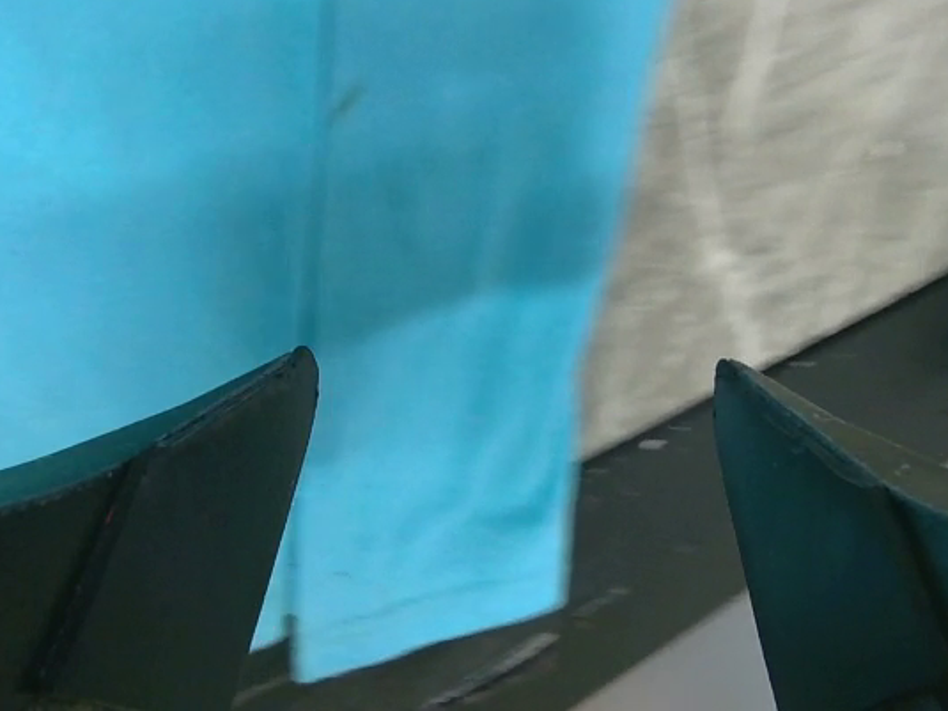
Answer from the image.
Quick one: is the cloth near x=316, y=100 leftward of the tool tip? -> yes
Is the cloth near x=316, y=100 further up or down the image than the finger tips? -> up
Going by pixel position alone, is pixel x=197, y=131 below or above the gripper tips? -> above
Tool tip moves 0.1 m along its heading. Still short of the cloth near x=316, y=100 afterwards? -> no
